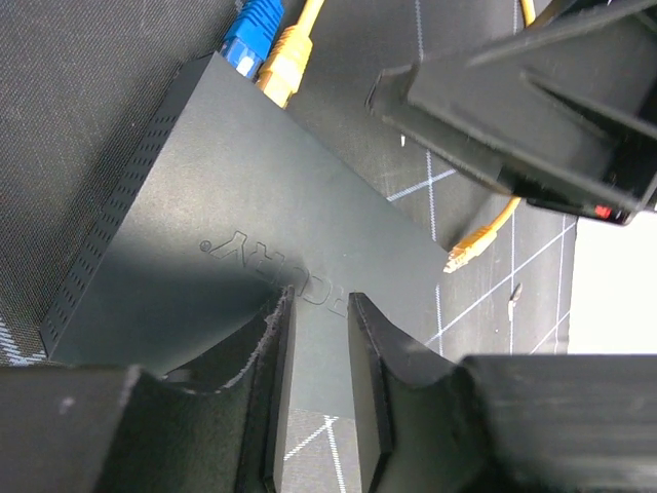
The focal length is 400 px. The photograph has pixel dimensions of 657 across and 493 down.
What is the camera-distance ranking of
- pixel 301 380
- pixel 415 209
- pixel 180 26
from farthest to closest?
pixel 415 209 > pixel 301 380 > pixel 180 26

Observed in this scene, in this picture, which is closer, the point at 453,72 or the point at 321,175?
the point at 453,72

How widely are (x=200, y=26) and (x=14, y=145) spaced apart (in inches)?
2.76

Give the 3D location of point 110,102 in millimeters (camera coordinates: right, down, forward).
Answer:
(-69, -46, 125)

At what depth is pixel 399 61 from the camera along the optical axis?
204mm

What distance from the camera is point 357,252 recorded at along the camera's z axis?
0.17 m

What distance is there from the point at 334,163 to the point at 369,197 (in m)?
0.03

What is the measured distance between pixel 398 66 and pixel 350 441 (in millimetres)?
211

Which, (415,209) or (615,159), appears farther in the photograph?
(415,209)

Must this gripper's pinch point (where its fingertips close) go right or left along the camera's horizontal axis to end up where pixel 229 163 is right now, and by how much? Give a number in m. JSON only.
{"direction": "left", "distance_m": 0.028}

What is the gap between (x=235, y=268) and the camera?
133 mm

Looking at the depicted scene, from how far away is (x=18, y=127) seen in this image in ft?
0.37

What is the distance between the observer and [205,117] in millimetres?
119

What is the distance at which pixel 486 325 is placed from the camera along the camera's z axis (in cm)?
32.4

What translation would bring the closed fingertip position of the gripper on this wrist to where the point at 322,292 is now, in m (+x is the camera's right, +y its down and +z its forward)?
(0.001, -0.001, 0.011)

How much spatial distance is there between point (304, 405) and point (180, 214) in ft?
0.32

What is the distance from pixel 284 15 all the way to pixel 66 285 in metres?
0.13

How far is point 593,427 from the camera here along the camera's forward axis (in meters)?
0.03

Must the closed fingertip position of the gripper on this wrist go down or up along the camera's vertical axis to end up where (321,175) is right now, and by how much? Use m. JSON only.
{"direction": "up", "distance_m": 0.045}

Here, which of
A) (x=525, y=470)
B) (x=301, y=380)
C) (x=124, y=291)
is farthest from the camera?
(x=301, y=380)

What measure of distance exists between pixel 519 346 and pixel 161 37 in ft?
1.24

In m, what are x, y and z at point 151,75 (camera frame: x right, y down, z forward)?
(-0.058, -0.057, 0.131)

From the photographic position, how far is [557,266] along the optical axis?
404mm

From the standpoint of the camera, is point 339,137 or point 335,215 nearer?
point 335,215

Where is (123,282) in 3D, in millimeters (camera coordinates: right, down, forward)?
(-58, 10, 112)

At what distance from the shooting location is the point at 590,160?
131 mm

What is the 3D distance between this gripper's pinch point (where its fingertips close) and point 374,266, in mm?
38
